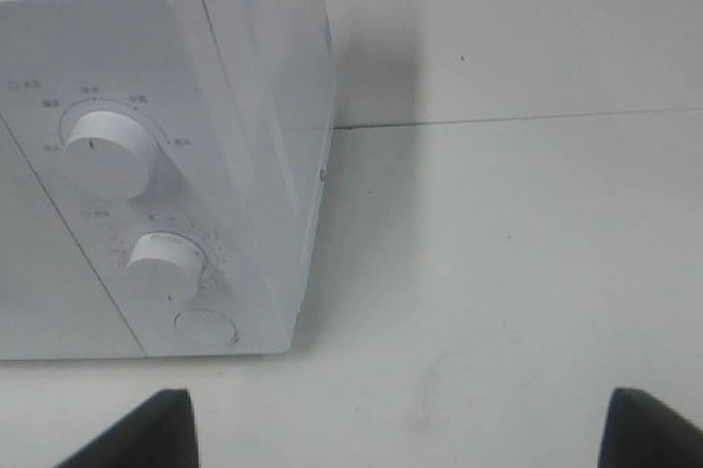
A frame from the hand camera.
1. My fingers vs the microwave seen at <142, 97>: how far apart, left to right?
left 10.2 cm
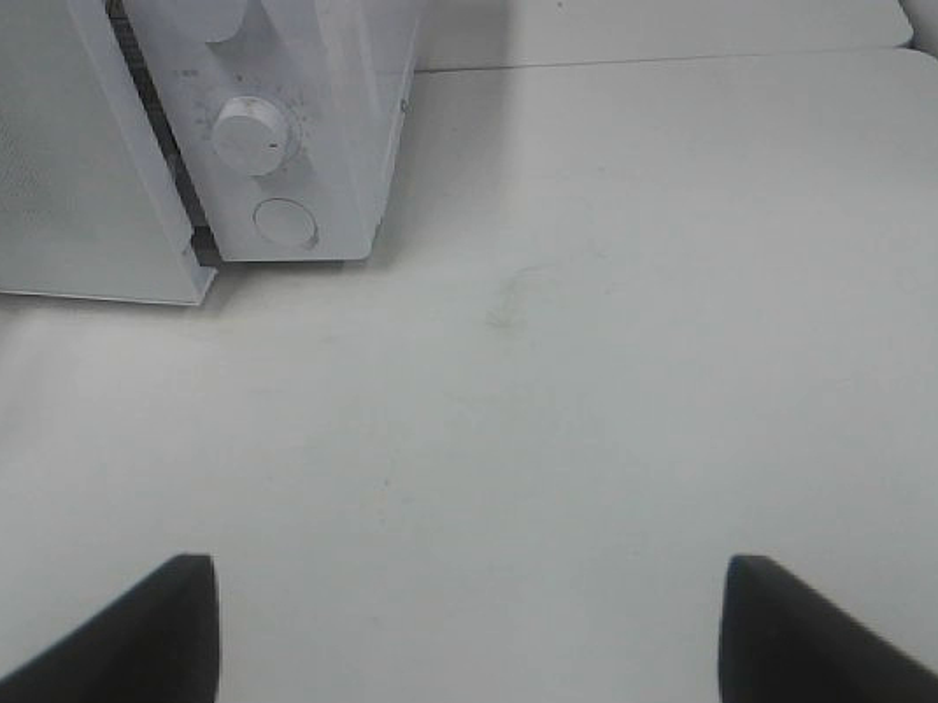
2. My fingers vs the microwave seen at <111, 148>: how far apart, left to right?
left 17.8 cm
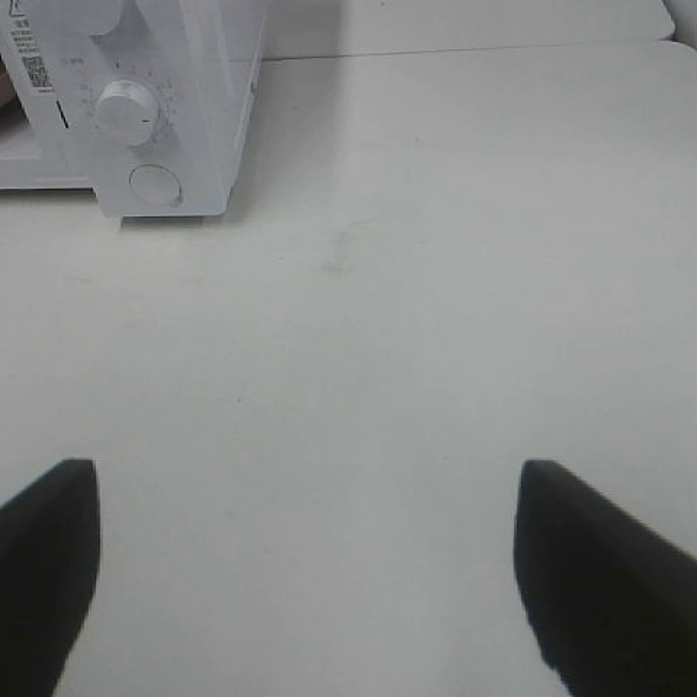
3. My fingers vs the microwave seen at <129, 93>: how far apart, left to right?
left 10.2 cm
